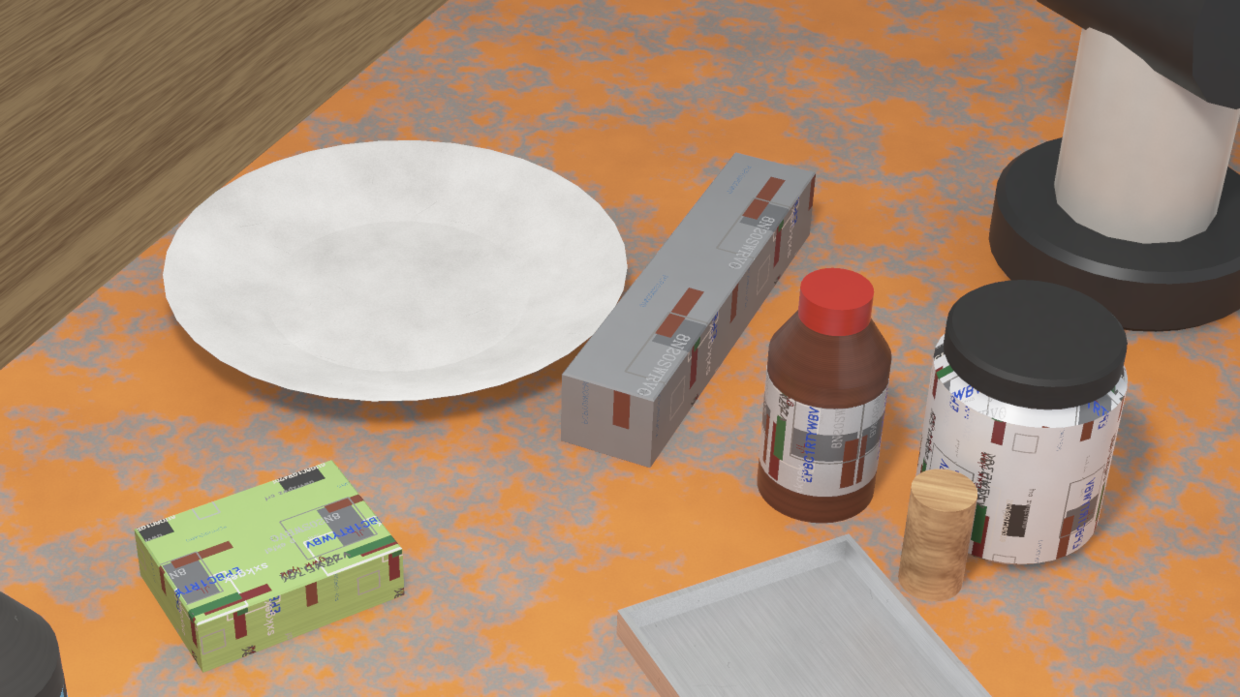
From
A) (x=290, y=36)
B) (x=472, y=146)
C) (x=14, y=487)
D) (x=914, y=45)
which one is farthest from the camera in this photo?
(x=290, y=36)

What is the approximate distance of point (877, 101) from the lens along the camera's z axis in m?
1.205

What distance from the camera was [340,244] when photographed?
3.497ft

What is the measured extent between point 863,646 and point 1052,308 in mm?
159

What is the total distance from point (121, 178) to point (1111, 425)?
85.62 inches

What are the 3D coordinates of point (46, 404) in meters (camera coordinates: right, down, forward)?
(-0.258, 0.025, 0.963)

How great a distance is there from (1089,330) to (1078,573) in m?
0.105

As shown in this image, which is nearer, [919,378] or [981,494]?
[981,494]

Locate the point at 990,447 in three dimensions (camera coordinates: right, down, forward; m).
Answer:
(0.149, 0.040, 0.857)

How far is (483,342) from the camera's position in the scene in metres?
1.004

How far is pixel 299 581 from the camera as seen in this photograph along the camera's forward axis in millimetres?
836

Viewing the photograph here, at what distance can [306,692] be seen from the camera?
82.5 centimetres

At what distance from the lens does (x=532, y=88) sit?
120.5 centimetres

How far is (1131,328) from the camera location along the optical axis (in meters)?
1.029

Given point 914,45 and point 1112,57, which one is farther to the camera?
point 914,45

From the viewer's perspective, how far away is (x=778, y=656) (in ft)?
2.769

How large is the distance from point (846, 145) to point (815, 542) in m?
0.327
